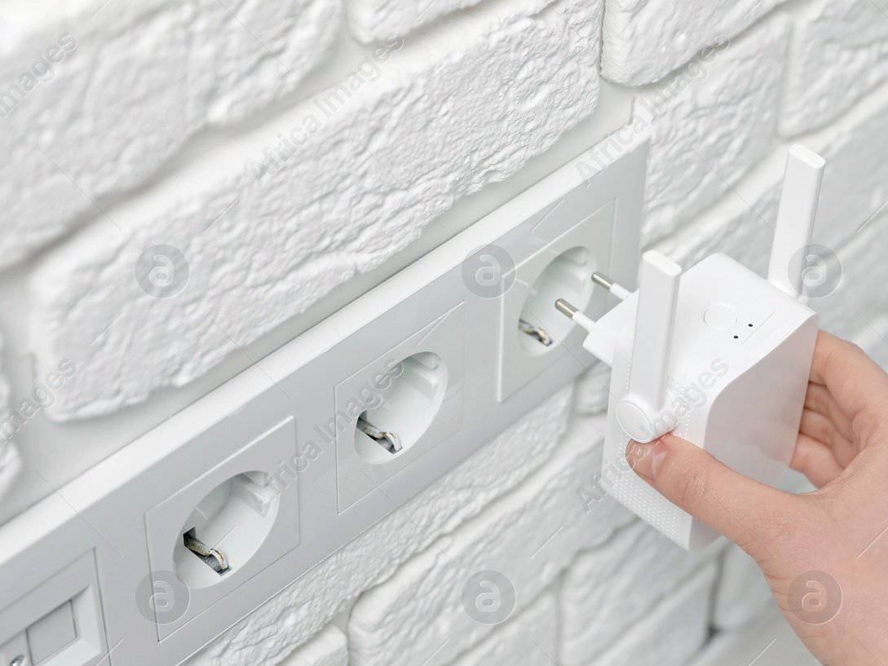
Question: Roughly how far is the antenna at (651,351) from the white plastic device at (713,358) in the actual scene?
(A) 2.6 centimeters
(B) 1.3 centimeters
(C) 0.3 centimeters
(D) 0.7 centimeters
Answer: (A)

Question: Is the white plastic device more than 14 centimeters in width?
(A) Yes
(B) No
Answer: (B)

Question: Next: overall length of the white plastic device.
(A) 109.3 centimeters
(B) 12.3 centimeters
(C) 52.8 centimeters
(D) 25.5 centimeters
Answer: (B)

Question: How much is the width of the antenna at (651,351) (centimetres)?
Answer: 1.1 centimeters

